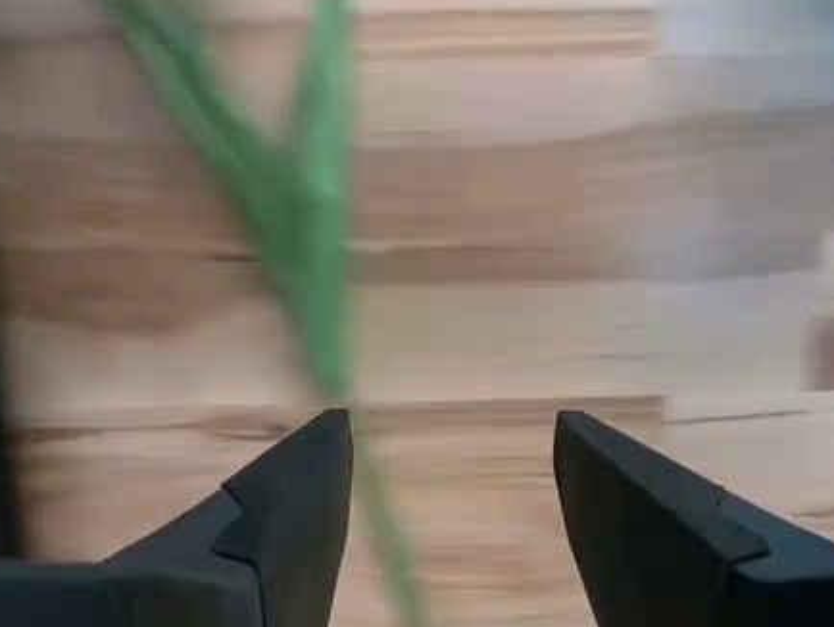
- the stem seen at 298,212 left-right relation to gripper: left
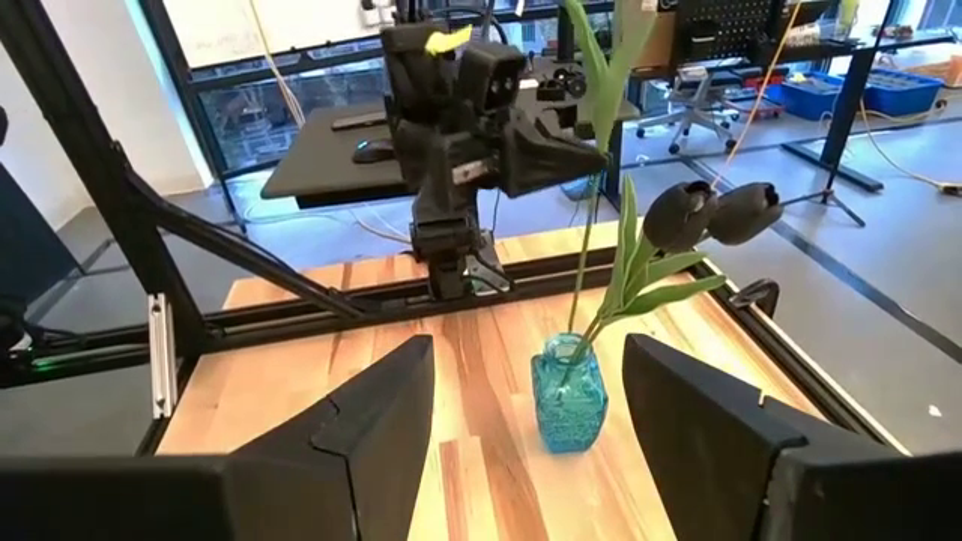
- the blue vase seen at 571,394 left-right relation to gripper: right
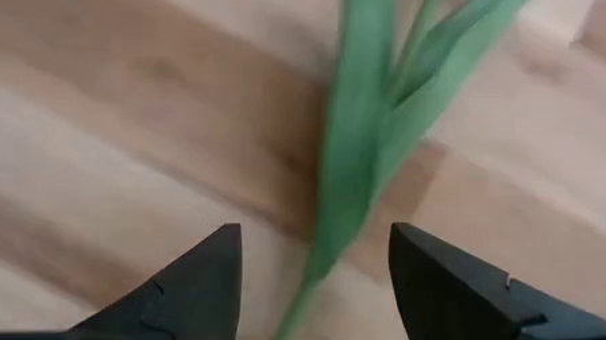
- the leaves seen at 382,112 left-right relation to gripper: right
